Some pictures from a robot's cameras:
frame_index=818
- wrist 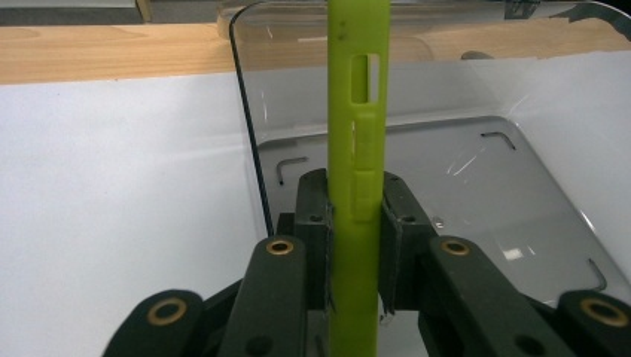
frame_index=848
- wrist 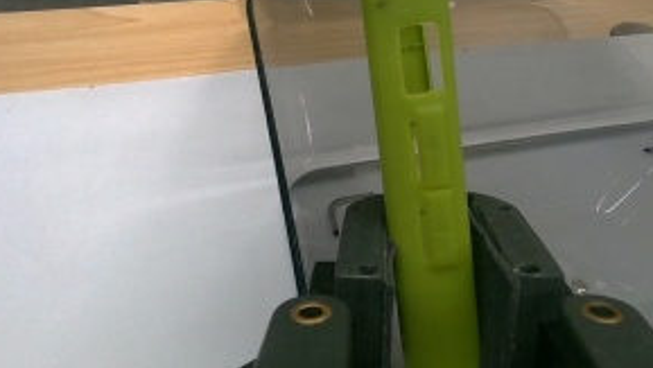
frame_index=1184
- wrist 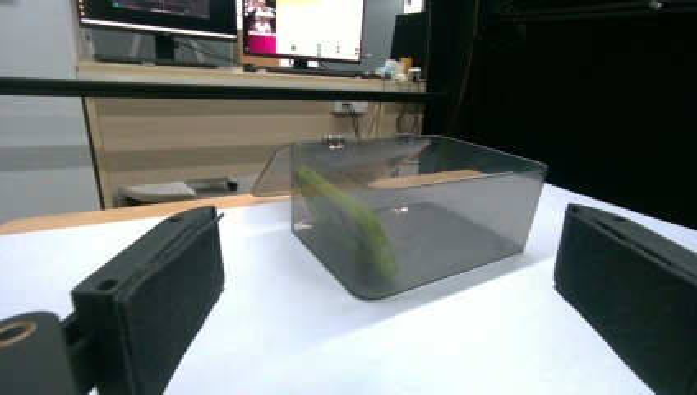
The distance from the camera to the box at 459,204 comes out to thirty-one centimetres.
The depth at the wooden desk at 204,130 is one hundred thirty-eight centimetres.
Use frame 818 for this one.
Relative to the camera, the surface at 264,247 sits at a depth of seven centimetres.
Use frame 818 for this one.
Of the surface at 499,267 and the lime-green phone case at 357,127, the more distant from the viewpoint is the surface at 499,267.
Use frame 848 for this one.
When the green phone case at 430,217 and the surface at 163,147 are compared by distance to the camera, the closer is the green phone case at 430,217.
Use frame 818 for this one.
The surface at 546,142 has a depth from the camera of twenty-seven centimetres.
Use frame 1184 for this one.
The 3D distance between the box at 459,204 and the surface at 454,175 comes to eighteen centimetres.
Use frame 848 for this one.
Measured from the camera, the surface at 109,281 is twenty centimetres away.
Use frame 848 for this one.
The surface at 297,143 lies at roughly twenty-four centimetres from the camera.
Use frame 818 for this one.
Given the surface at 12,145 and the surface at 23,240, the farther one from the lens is the surface at 12,145.
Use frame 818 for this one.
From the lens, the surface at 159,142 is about twenty-one centimetres away.
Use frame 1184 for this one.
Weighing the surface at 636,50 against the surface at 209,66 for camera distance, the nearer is the surface at 636,50.
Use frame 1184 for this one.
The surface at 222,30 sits one hundred sixty-two centimetres from the camera.
